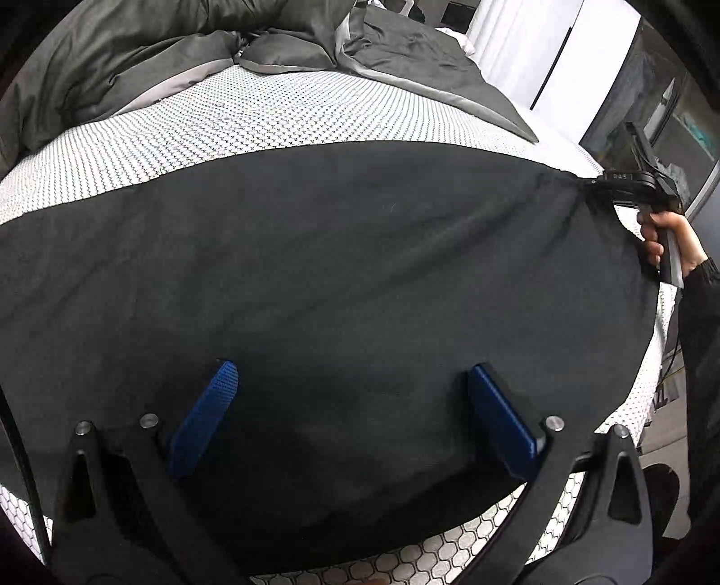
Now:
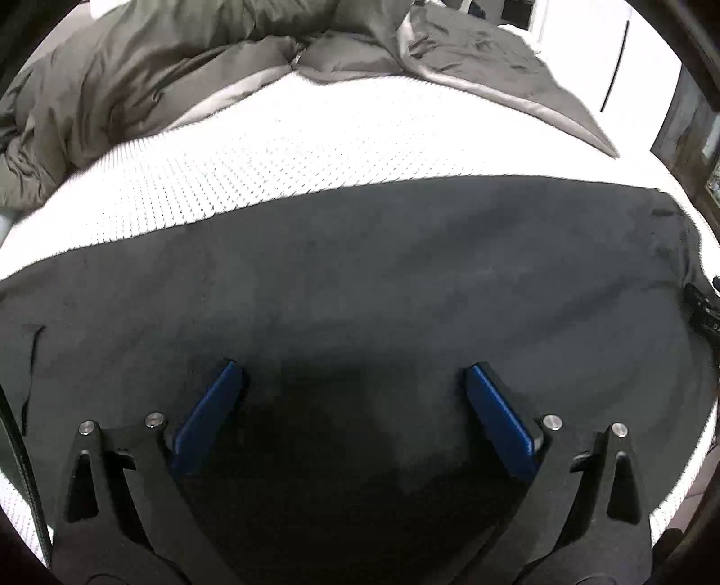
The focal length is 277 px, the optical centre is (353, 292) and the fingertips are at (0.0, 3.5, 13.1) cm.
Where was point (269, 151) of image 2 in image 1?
[214, 128]
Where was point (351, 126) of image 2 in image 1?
[287, 105]
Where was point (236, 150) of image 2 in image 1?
[184, 128]
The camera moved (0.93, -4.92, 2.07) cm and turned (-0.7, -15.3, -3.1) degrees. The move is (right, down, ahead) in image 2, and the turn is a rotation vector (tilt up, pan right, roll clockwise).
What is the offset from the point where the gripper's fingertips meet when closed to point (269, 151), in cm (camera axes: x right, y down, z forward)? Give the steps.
Same point in image 1: (214, 128)
Lens distortion: too large to triangulate
Estimated depth ≈ 23.3 cm
Right of the camera ≈ -8.1 cm
Down from the camera ≈ -13.6 cm
From the fingertips = (right, down, depth) - fingertips = (-8.1, -13.6, 23.3) - (0.0, 3.5, 13.1) = (-8.1, -17.1, 10.2) cm
If I closed now, would that point be between the fingertips? no
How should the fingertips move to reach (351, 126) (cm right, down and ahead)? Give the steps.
Same point in image 1: (287, 105)
Lens distortion: too large to triangulate
Estimated depth ≈ 26.4 cm
Right of the camera ≈ -0.2 cm
Down from the camera ≈ -18.3 cm
From the fingertips = (right, down, depth) - fingertips = (-0.2, -18.3, 26.4) - (0.0, 3.5, 13.1) = (-0.2, -21.8, 13.3) cm
If I closed now, would that point be between the fingertips? no
